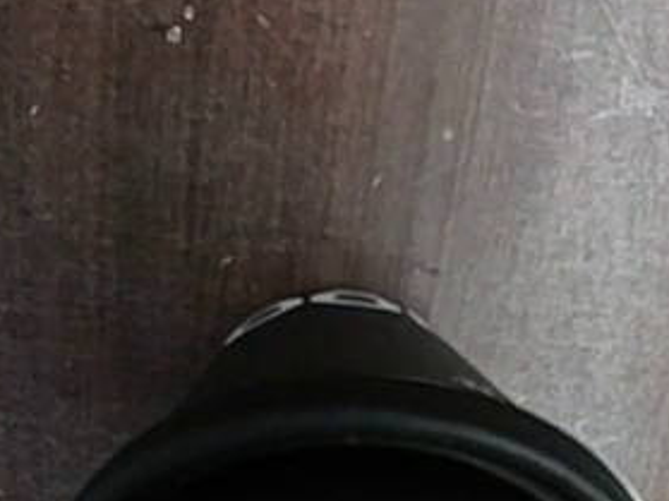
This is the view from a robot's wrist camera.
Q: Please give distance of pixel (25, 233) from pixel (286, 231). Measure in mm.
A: About 66 millimetres
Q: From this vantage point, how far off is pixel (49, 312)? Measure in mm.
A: About 197 millimetres
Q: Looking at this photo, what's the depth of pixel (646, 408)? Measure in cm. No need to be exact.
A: About 20 centimetres
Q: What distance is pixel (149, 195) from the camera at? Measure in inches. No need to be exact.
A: About 8 inches
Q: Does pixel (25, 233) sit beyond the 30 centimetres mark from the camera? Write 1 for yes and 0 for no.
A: 0
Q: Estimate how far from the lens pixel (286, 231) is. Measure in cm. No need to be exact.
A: About 19 centimetres
